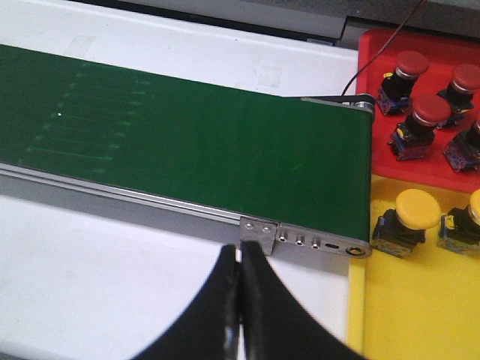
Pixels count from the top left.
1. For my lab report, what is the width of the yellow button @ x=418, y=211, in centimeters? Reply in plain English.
The yellow button @ x=418, y=211 is roughly 3.6 cm across.
